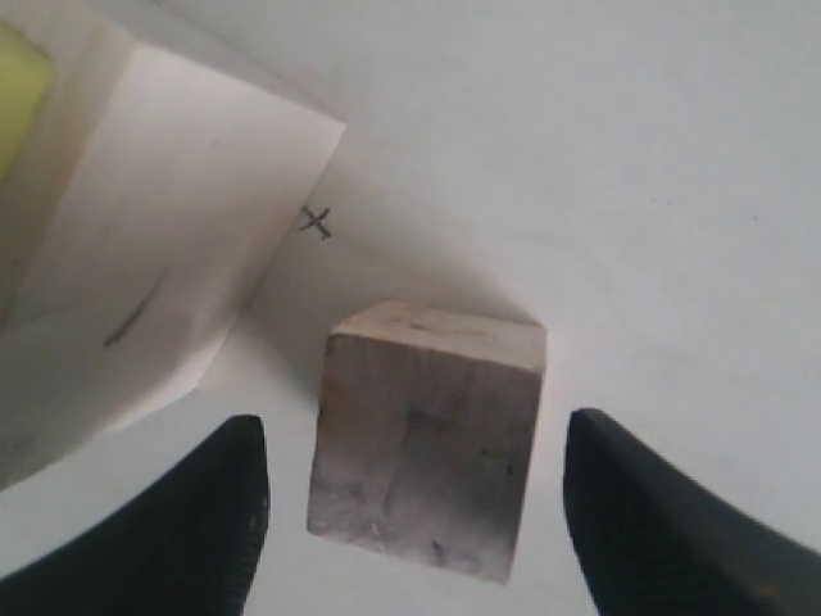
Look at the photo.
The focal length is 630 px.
Prompt: In the camera view, is neither 'the gripper is left of the yellow cube seen at (27, 71)' nor 'the yellow cube seen at (27, 71) is right of the gripper' false?
Response: no

Prompt: In a 1x2 grid whose cells are indexed by decreasing x, which cell contains the yellow cube seen at (27, 71), column 0 or column 1?
Response: column 1

